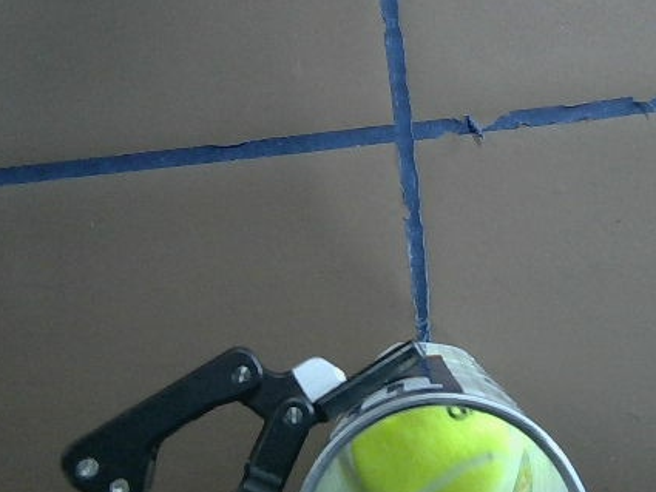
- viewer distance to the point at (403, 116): 0.390 metres
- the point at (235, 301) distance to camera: 0.397 metres
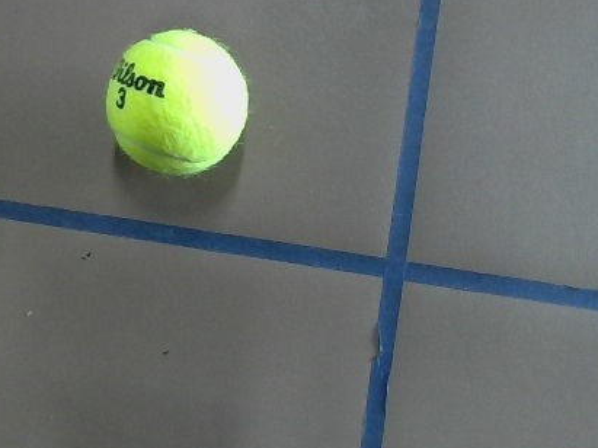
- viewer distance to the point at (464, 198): 0.357 metres
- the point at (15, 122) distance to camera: 0.351 metres
